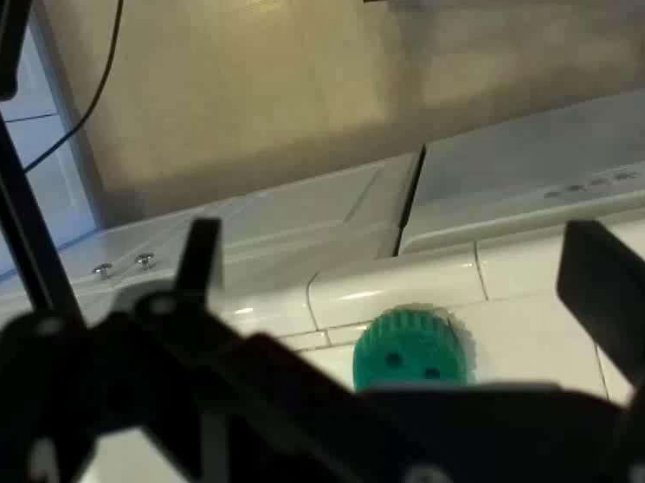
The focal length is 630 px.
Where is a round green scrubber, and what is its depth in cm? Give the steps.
Pixel: (406, 350)
Edge pixels: (354, 350), (460, 345)
Apparent span = √((460 − 354)² + (350 − 345)²) = 106 px
Physical span ≈ 9.1 cm
Distance from the camera = focal length × physical span ÷ apparent span = 630 × 9.1 ÷ 106 = 54.1 cm
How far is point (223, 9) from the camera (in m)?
1.589
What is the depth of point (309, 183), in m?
1.453
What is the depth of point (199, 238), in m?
0.144
